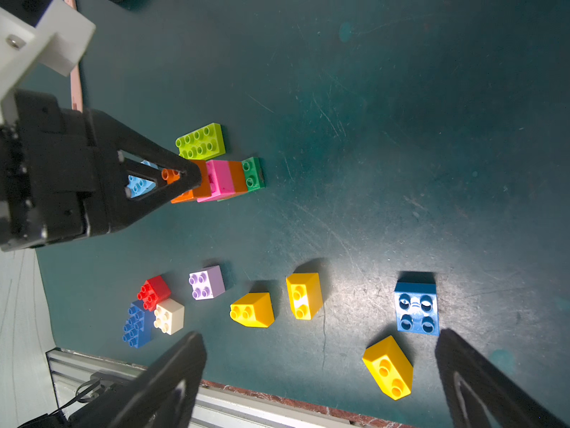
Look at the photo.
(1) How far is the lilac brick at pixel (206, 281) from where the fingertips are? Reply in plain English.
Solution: From the end effector fingertips to the lilac brick at pixel (206, 281) it is 23.2 centimeters.
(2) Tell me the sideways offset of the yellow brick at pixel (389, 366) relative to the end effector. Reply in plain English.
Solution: The lateral move that lines the hand up with the yellow brick at pixel (389, 366) is 6.0 centimeters right.
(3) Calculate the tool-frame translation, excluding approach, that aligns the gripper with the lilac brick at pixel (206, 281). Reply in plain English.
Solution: To line the gripper up with the lilac brick at pixel (206, 281) in its own frame, it should move 13.0 centimeters left and 11.0 centimeters down.
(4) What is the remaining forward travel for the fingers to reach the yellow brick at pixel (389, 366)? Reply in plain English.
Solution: Along the gripper's pointing direction, the yellow brick at pixel (389, 366) lies ahead of the fingertips by 6.0 centimeters.
